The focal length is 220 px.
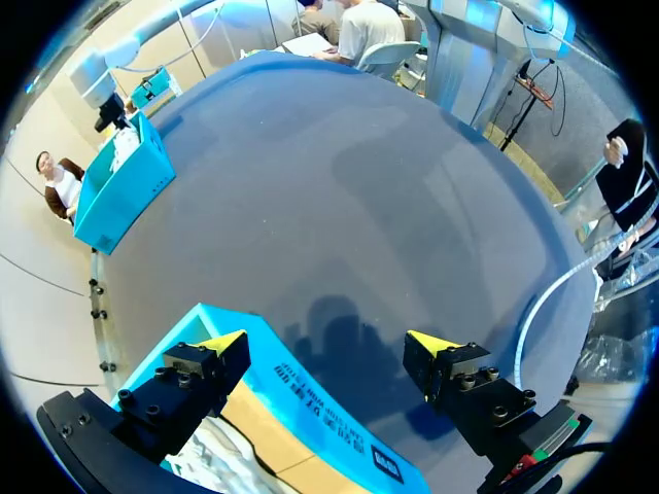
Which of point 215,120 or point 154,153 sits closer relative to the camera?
point 154,153

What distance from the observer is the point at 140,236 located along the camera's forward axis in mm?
372

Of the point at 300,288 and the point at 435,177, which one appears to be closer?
the point at 300,288

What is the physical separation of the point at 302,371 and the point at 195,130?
67.3cm

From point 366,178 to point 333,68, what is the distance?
1.727 ft

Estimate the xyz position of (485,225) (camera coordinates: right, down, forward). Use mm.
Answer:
(284, -47, 315)

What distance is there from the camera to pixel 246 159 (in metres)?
0.406

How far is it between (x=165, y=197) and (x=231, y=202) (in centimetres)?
21.3

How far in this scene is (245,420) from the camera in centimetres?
23.4

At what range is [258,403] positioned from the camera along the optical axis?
9.64 inches

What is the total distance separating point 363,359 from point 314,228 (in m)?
0.206

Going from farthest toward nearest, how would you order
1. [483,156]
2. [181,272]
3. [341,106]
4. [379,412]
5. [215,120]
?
[215,120], [341,106], [483,156], [181,272], [379,412]

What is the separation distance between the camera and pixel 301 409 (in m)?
0.157

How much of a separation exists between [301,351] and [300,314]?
52mm

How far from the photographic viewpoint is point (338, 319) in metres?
0.287

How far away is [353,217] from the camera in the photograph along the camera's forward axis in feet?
1.107

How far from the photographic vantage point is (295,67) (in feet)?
1.875

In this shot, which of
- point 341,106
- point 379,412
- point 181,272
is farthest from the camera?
point 341,106

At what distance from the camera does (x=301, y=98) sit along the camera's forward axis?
476 mm

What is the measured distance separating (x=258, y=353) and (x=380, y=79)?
731 mm

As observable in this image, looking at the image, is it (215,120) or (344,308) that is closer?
(344,308)

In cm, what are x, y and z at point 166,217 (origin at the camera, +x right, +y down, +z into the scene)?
(-35.4, -7.5, 37.8)

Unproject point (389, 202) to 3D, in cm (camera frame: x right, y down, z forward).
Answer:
(10.2, -8.2, 34.3)
